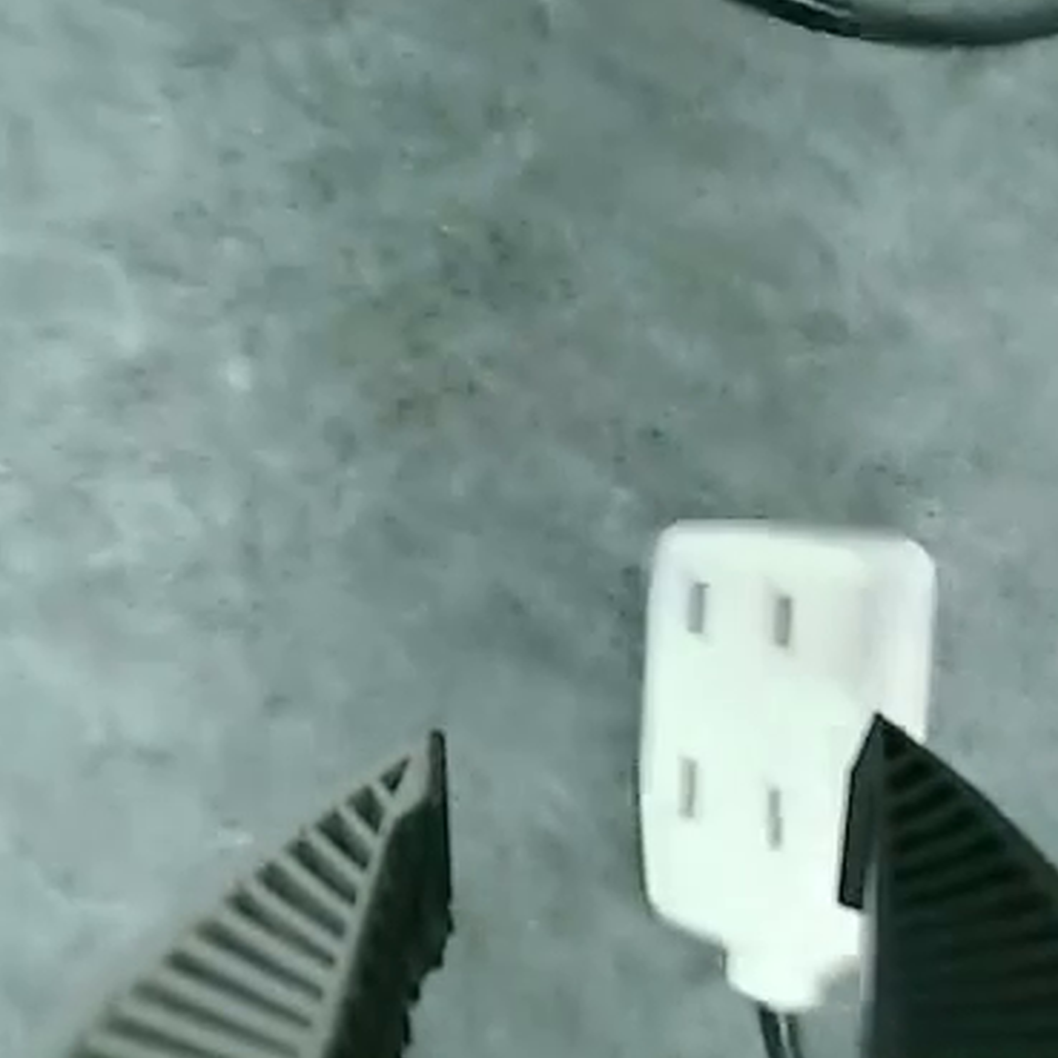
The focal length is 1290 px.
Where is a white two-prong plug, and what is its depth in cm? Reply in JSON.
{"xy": [792, 635], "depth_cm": 15.3}
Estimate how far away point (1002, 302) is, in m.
0.173
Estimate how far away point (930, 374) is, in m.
0.172
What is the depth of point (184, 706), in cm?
16.1
